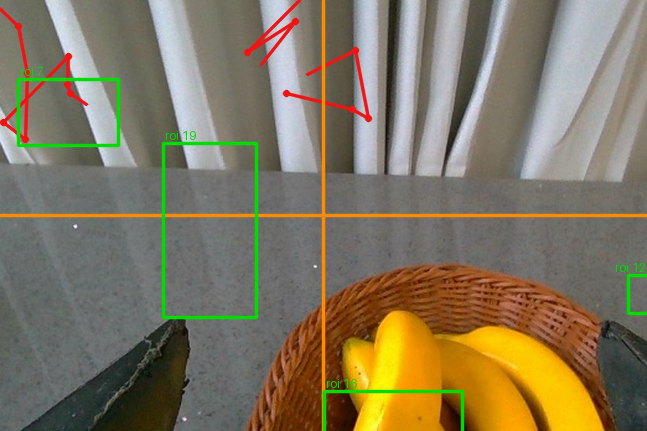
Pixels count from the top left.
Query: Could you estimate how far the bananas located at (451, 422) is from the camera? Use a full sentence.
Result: The estimated depth of the bananas located at (451, 422) from the camera is 0.312 m.
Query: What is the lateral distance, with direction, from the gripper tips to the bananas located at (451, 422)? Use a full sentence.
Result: Seen from the wrist camera, the bananas located at (451, 422) is offset from the fingertips by 0.055 m right.
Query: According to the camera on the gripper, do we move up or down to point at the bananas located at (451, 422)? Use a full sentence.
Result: In the camera picture, the vertical way to aim at the bananas located at (451, 422) is down.
